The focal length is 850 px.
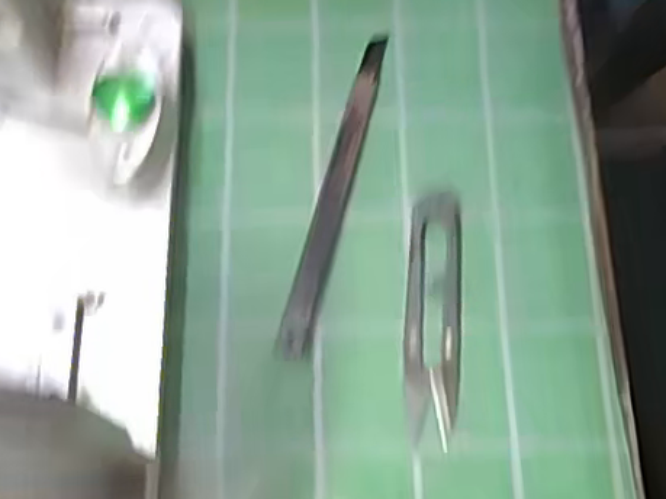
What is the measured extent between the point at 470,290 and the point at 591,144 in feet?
0.290

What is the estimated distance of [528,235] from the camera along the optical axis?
1.192 ft

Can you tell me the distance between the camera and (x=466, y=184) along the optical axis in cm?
37.0

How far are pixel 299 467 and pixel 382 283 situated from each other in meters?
0.082

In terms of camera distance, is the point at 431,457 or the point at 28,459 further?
the point at 431,457

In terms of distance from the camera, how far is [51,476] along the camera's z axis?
0.153 metres

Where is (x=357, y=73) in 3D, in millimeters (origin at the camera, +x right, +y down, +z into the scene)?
(11, -79, 383)

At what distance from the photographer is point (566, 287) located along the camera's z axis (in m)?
0.358

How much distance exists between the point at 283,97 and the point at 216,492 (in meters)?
0.173

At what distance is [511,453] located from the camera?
329mm

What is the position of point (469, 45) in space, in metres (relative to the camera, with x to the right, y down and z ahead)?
(0.063, -0.094, 0.390)

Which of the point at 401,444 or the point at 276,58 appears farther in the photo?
the point at 276,58

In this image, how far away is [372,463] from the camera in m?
0.336

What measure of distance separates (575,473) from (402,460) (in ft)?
0.218

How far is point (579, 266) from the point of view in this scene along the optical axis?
361mm

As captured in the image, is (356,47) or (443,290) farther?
(356,47)

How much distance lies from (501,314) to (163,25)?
0.633 feet

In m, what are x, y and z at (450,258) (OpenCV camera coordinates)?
(0.049, 0.004, 0.354)

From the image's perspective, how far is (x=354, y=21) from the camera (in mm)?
394

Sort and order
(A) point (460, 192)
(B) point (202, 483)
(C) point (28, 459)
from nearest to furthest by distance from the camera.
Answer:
(C) point (28, 459) → (B) point (202, 483) → (A) point (460, 192)

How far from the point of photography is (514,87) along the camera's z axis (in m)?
0.387

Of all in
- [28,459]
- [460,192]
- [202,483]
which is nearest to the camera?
[28,459]
